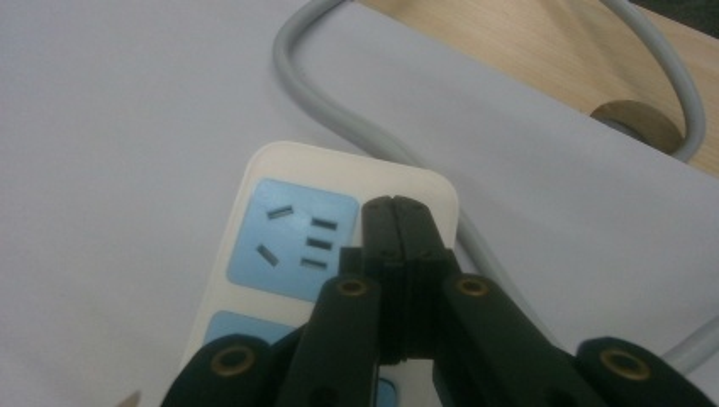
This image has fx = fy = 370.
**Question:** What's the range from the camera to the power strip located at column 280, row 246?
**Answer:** ~4.5 inches

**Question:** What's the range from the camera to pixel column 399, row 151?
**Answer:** ~6.0 inches

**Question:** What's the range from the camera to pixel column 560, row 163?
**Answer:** ~6.1 inches

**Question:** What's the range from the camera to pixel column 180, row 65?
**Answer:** ~6.6 inches

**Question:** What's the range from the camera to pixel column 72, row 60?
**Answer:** ~6.6 inches

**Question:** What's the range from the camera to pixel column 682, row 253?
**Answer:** ~5.7 inches

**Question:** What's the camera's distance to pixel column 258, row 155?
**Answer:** ~4.9 inches

